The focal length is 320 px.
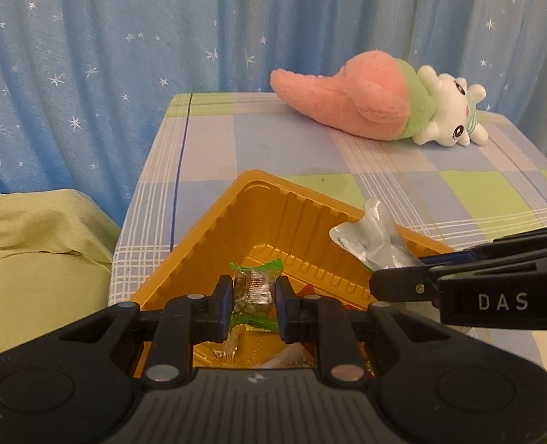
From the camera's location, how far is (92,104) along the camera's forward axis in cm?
58.3

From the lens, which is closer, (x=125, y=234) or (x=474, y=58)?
(x=125, y=234)

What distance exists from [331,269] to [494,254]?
0.17m

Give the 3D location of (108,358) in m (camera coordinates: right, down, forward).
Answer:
(-0.037, 0.032, 0.061)

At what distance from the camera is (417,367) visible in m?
0.06

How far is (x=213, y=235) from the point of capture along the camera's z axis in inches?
9.73

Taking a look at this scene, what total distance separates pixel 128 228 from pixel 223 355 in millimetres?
177

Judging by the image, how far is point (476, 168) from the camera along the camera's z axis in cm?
44.4

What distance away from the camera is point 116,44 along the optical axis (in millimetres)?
498

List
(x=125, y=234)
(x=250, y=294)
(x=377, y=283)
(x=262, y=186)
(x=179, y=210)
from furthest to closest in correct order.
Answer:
(x=179, y=210), (x=125, y=234), (x=262, y=186), (x=377, y=283), (x=250, y=294)

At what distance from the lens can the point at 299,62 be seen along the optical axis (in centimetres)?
62.3

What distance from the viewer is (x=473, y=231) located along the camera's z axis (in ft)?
1.14

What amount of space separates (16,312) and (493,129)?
1.18 metres

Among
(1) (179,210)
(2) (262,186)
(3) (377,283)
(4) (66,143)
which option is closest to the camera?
(3) (377,283)

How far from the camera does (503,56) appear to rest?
0.55 metres

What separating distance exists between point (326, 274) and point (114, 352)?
0.810 ft

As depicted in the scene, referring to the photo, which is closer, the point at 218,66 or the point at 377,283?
the point at 377,283

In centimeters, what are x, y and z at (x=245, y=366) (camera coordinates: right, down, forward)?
(-2.1, 11.6, 23.3)

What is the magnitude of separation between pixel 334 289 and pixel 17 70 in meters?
0.80

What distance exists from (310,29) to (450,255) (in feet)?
1.98

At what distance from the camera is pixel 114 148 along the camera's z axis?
679 mm

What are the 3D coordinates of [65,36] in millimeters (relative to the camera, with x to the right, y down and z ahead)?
(-403, -361, 437)

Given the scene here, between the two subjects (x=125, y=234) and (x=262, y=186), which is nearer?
(x=262, y=186)
